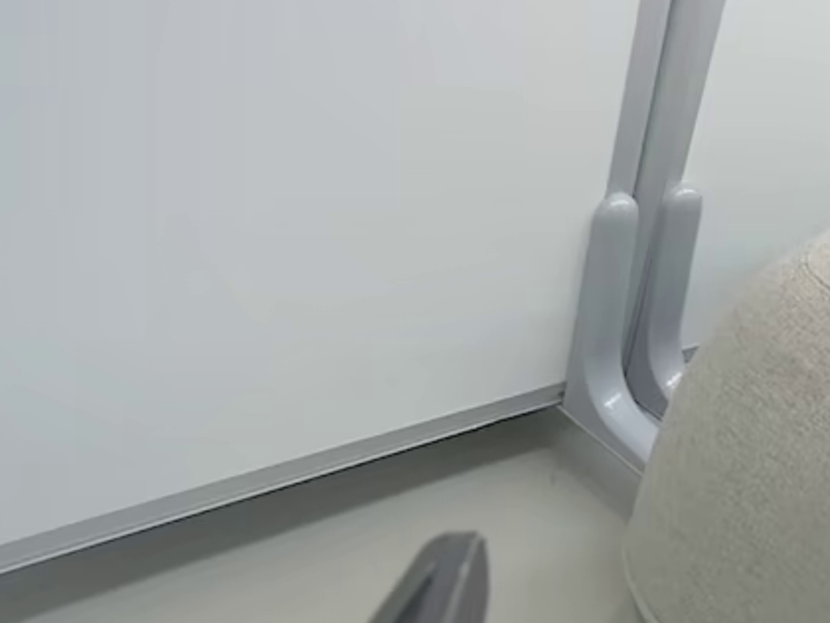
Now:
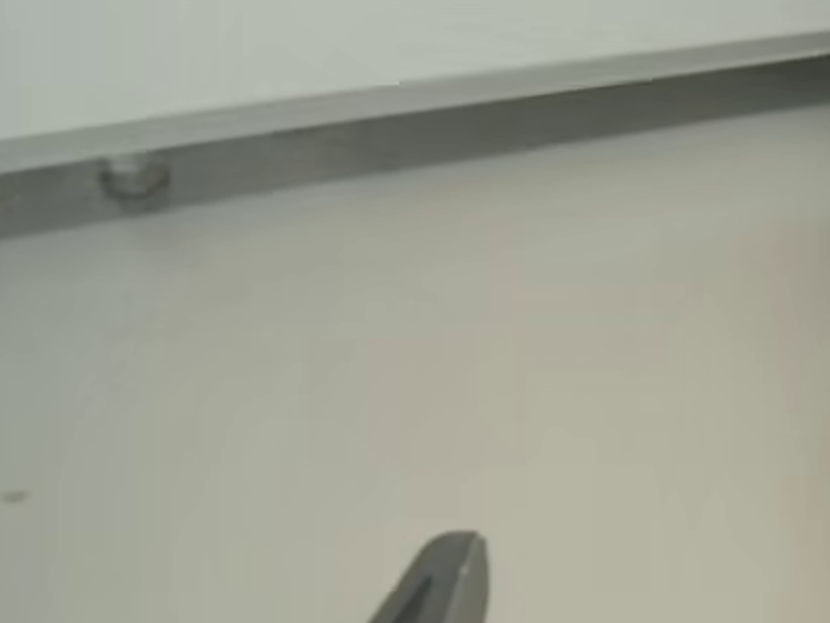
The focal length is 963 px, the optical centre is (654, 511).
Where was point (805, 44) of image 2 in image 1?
[462, 421]
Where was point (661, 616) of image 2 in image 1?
out of view
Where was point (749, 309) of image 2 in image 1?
out of view
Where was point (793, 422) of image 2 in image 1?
out of view
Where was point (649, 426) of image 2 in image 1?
out of view
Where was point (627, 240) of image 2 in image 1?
out of view
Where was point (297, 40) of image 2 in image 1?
out of view
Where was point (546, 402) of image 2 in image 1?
out of view
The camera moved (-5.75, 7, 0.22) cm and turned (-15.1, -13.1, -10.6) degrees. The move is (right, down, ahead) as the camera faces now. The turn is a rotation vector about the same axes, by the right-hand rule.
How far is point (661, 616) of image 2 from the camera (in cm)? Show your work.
Match in image 1: out of view, so can't triangulate
Estimated depth ≈ 49.6 cm
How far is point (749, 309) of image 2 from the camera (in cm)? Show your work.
Match in image 1: out of view, so can't triangulate
Estimated depth ≈ 62.5 cm
